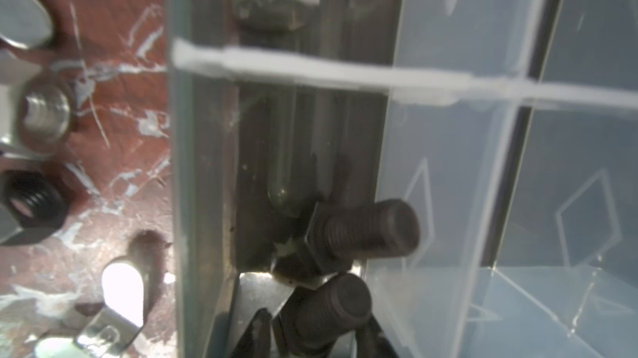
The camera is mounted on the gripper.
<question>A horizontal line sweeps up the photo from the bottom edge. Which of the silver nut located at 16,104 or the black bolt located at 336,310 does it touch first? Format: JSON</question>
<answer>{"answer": "the black bolt"}</answer>
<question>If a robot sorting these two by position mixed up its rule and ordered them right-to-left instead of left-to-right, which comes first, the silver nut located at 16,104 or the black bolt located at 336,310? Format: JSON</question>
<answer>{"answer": "the black bolt"}</answer>
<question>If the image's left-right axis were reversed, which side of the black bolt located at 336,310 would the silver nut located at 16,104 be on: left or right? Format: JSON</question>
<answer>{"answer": "right"}</answer>
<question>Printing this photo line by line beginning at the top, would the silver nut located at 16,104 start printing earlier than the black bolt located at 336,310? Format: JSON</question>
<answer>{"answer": "yes"}</answer>
